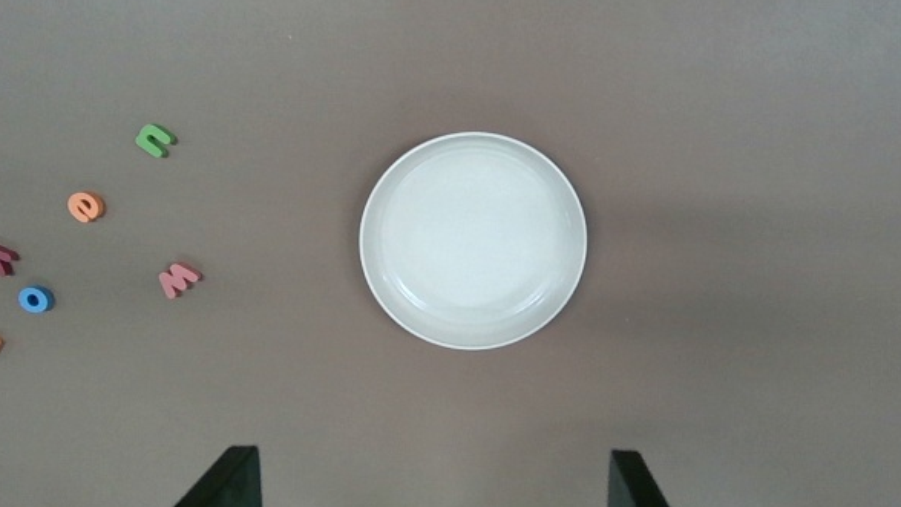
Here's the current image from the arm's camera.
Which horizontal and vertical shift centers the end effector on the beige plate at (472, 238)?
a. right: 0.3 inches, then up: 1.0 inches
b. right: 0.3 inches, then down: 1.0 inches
a
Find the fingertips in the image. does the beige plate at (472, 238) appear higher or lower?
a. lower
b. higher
b
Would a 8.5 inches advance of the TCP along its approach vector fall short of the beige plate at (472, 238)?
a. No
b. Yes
b
